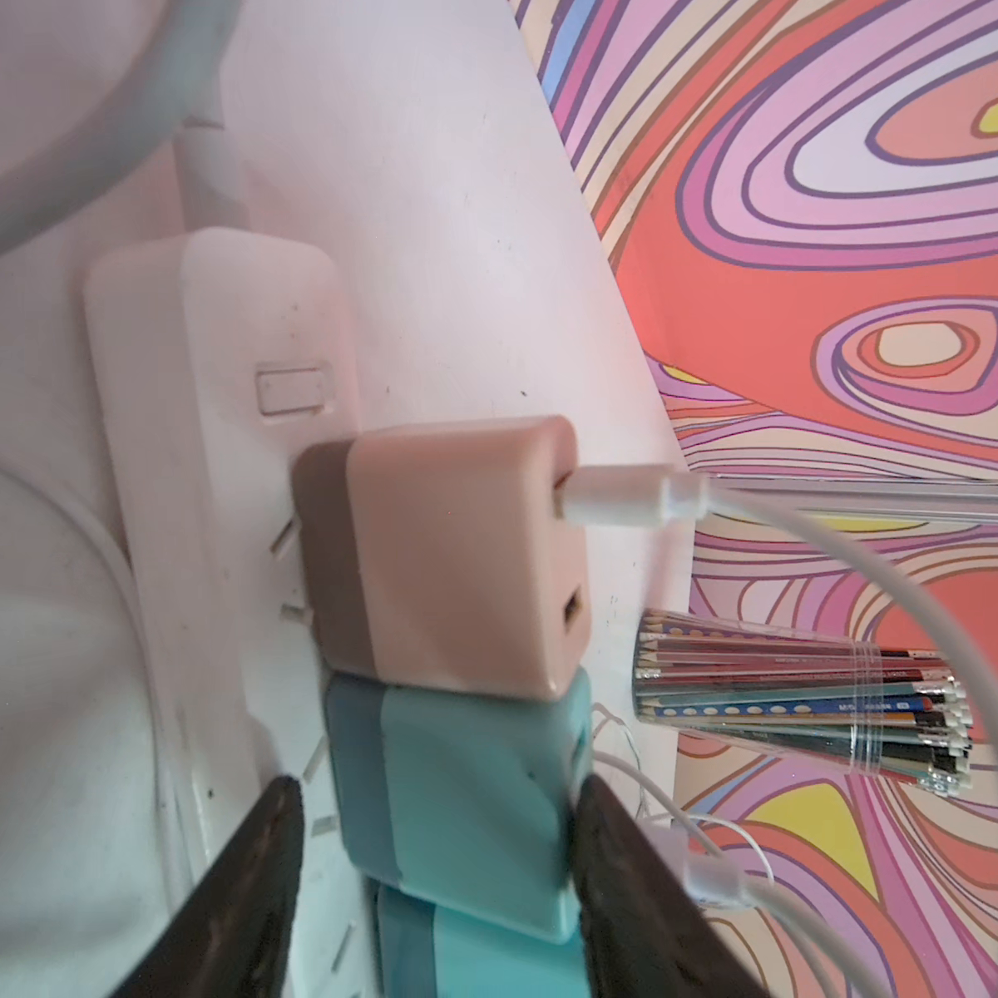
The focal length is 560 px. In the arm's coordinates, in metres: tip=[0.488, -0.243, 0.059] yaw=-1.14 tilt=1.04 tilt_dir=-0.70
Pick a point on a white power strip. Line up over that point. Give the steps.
White power strip: pixel (186, 390)
Where the gripper would land: (428, 806)
Error right in the picture ≈ -0.022 m
Error up in the picture ≈ 0.066 m
Picture right, in the arm's axes = (cos(yaw), sin(yaw)) = (cos(-1.14), sin(-1.14)) = (0.418, -0.909)
Picture up, in the arm's axes = (-sin(yaw), cos(yaw)) = (0.909, 0.418)
Move = error right × picture right + error up × picture up = -0.022 × (0.418, -0.909) + 0.066 × (0.909, 0.418) = (0.051, 0.048) m
New position = tip + move = (0.488, -0.243) + (0.051, 0.048) = (0.539, -0.195) m
Length of the move = √(0.051² + 0.048²) = 0.070 m
Lined up already (within 0.02 m)? 0.070 ≥ 0.02, so no
